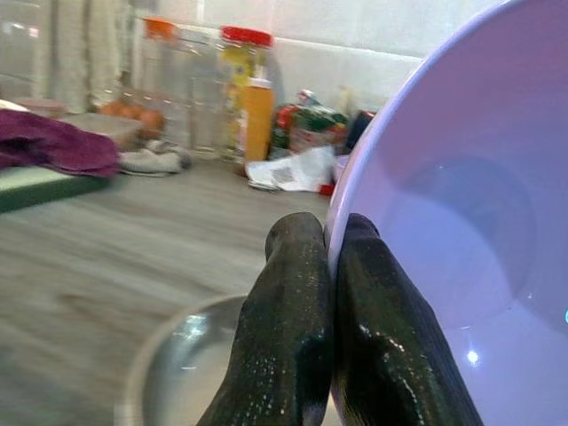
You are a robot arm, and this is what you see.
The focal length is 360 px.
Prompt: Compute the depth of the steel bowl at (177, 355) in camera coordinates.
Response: 8.3 inches

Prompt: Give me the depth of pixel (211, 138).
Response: 28.5 inches

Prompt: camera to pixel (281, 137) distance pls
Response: 25.6 inches

